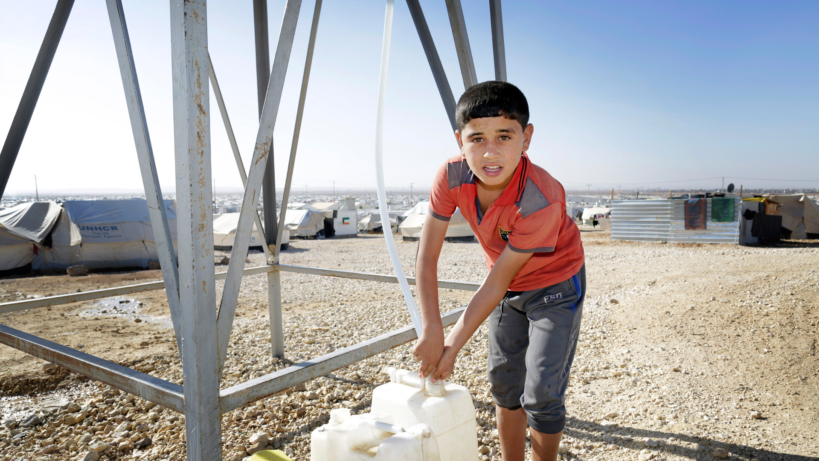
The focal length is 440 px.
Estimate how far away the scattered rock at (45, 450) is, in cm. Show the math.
Edge pixels: (36, 455), (56, 445)
True size ≈ 13.9 cm
Size in pixels = sqrt((56 - 36)^2 + (455 - 445)^2) = 22 px
Distance from the camera = focal length * true size / size in pixels = 440 * 13.9 / 22 = 278.0 cm
